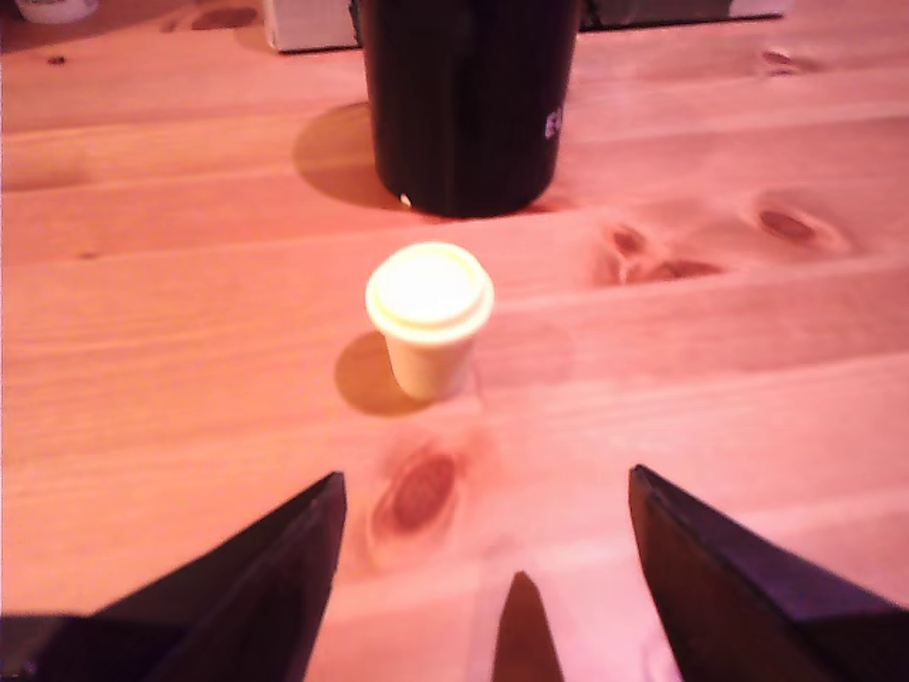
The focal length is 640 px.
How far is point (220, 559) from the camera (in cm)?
9.6
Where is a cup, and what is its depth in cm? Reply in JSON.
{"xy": [431, 297], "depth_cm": 17.4}
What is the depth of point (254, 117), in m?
0.310
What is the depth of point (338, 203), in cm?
26.7
